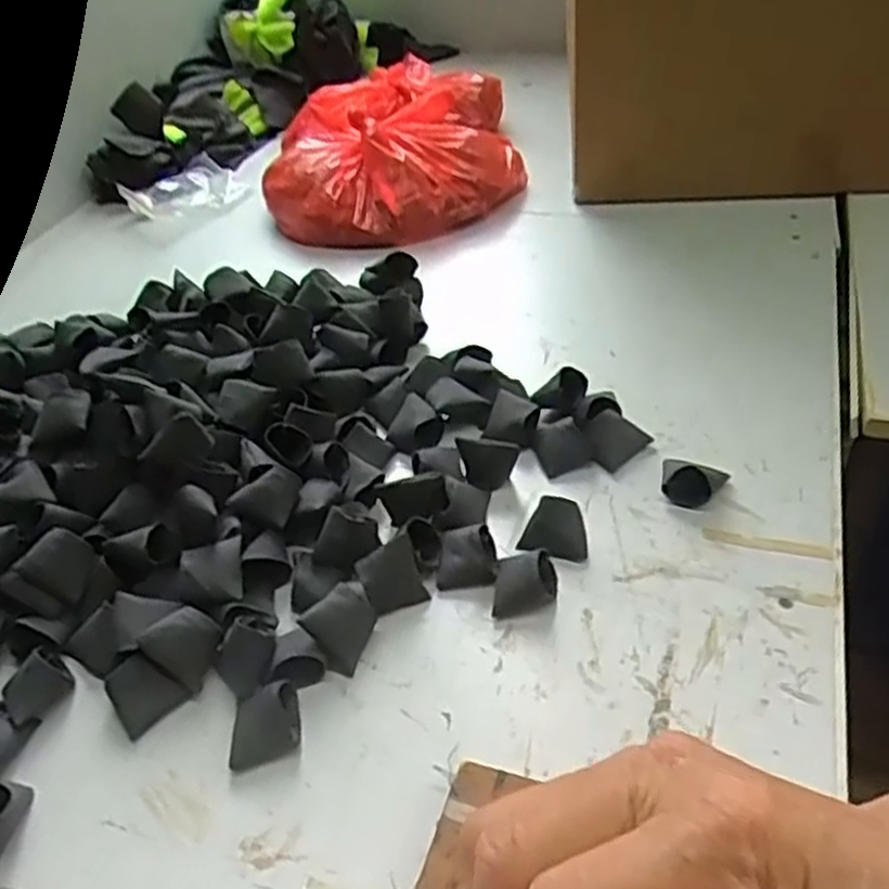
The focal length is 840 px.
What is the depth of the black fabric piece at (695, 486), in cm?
56.1
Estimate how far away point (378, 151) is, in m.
0.935
